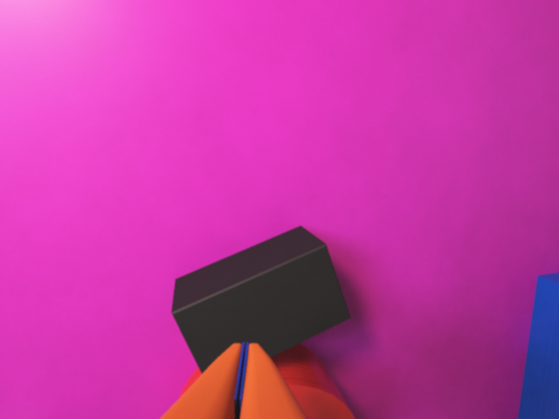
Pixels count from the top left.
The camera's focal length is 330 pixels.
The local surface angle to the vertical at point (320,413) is 90°.
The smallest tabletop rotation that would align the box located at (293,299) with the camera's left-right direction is 20°.
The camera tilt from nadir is 18°.
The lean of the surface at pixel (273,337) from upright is 90°.
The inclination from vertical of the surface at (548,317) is 0°.
